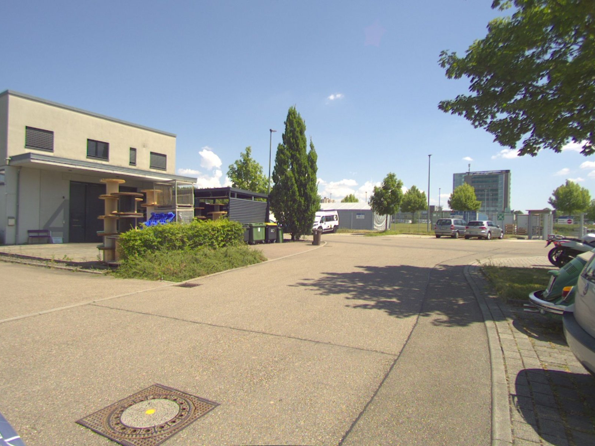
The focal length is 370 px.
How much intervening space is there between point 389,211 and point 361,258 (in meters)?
22.7

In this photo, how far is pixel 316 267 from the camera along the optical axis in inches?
480

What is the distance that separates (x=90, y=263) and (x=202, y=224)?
4373mm

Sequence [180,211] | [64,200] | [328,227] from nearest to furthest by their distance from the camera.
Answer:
1. [180,211]
2. [64,200]
3. [328,227]

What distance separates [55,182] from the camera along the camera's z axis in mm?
23661

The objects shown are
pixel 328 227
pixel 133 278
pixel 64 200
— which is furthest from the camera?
pixel 328 227

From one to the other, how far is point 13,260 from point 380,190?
3033cm

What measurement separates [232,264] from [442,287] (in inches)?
240

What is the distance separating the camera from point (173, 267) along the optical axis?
966 centimetres

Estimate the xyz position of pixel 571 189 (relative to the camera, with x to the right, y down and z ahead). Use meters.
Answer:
(50.77, -6.12, 72.08)

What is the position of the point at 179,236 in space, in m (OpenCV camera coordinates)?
(-3.75, 0.40, 11.56)

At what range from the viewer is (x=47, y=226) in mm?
23303

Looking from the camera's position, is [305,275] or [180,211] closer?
[305,275]

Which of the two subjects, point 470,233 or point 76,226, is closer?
point 76,226

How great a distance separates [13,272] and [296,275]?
912cm

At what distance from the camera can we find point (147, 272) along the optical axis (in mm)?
9716

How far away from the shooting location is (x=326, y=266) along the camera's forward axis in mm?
12721

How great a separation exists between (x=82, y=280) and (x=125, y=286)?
2137mm

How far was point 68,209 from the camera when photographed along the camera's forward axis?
24.5 meters

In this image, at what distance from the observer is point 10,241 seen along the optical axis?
2157 cm

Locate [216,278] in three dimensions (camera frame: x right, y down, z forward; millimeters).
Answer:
(-2189, 1462, 9864)

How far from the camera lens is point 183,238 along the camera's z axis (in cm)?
1172

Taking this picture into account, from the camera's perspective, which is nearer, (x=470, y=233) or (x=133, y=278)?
(x=133, y=278)
